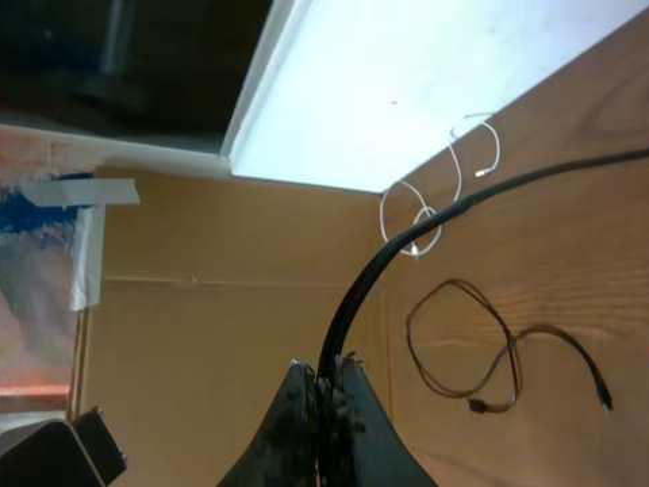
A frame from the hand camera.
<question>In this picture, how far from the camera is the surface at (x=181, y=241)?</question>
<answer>~33.2 in</answer>
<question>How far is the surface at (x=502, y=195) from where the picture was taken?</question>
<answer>~26.2 in</answer>
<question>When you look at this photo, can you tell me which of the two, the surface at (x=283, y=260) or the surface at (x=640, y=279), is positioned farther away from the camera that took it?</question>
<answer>the surface at (x=283, y=260)</answer>
